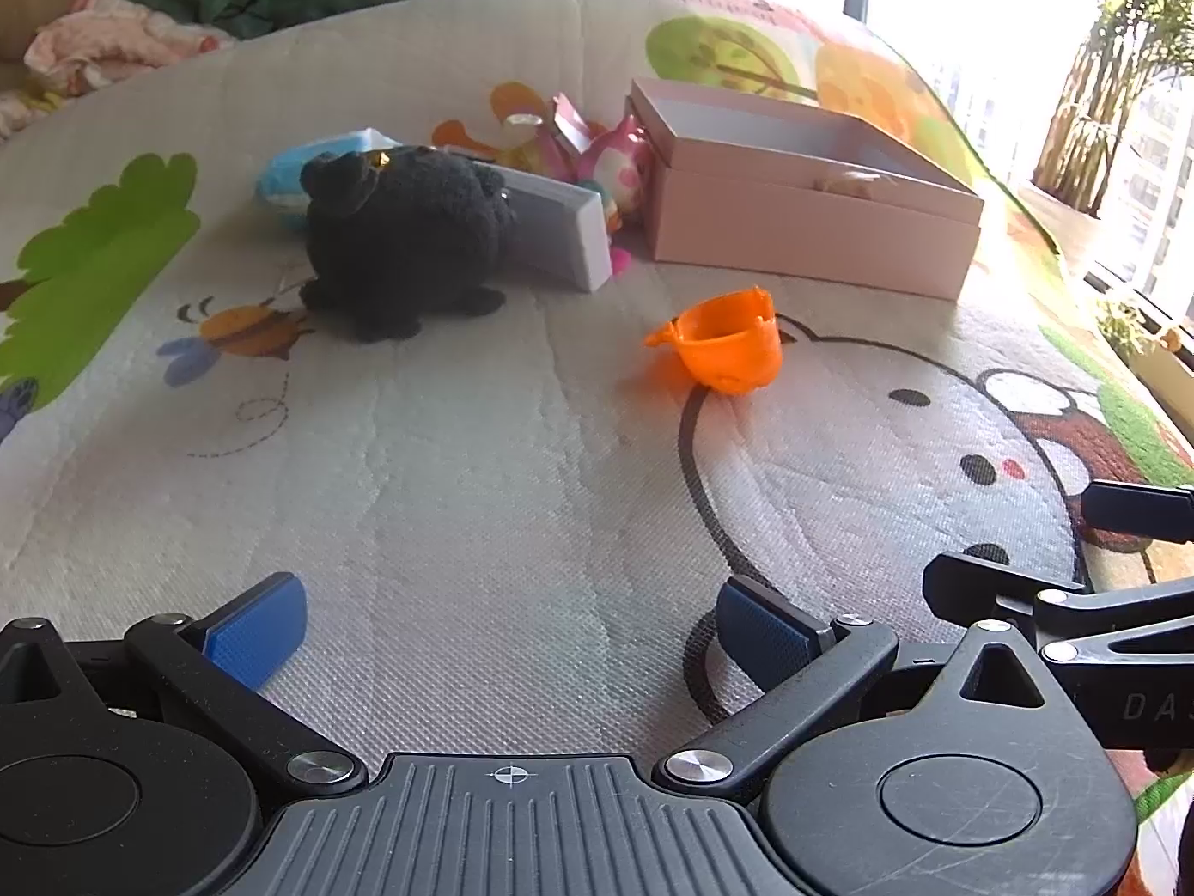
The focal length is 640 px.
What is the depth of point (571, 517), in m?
0.18
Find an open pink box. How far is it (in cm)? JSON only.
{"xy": [808, 219], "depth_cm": 30.1}
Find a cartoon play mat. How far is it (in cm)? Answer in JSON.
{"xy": [473, 477], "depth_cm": 19.8}
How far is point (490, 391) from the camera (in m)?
0.23
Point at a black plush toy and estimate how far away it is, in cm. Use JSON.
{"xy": [405, 245], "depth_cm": 23.5}
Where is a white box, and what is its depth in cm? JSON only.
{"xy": [559, 236], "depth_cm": 28.2}
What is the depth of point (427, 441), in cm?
21.1
